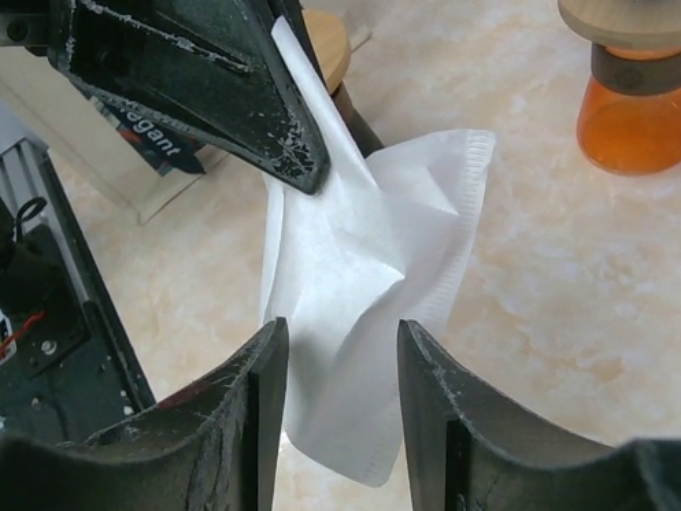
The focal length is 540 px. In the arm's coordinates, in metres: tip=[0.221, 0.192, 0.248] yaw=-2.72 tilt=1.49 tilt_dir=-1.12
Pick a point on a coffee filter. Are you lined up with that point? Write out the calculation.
Coffee filter: pixel (384, 241)
Where the gripper would land if lowered straight down: (348, 340)
Offset right in the picture: about 0.016 m
Offset up in the picture: about 0.020 m
Picture right, in the arm's axes = (cos(yaw), sin(yaw)) = (cos(-2.72), sin(-2.72)) = (-0.912, -0.409)
Picture up, in the arm's axes = (-sin(yaw), cos(yaw)) = (0.409, -0.912)
Move = offset right * picture right + offset up * picture up = 0.016 * (-0.912, -0.409) + 0.020 * (0.409, -0.912) = (-0.006, -0.025) m
New position = tip + move = (0.221, 0.192) + (-0.006, -0.025) = (0.215, 0.167) m
Distance to move = sqrt((-0.006)^2 + (-0.025)^2) = 0.026 m
Lined up (within 0.02 m)? 0.026 >= 0.02, so no
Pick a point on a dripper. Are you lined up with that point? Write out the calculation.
Dripper: pixel (665, 11)
Where the gripper would land if lowered straight down: (348, 340)
Offset right in the picture: about 0.161 m
Offset up in the picture: about 0.218 m
Picture right, in the arm's axes = (cos(yaw), sin(yaw)) = (cos(-2.72), sin(-2.72)) = (-0.912, -0.409)
Picture up, in the arm's axes = (-sin(yaw), cos(yaw)) = (0.409, -0.912)
Move = offset right * picture right + offset up * picture up = 0.161 * (-0.912, -0.409) + 0.218 * (0.409, -0.912) = (-0.058, -0.265) m
New position = tip + move = (0.221, 0.192) + (-0.058, -0.265) = (0.163, -0.073) m
Distance to move = sqrt((-0.058)^2 + (-0.265)^2) = 0.271 m
Lined up (within 0.02 m)? 0.271 >= 0.02, so no
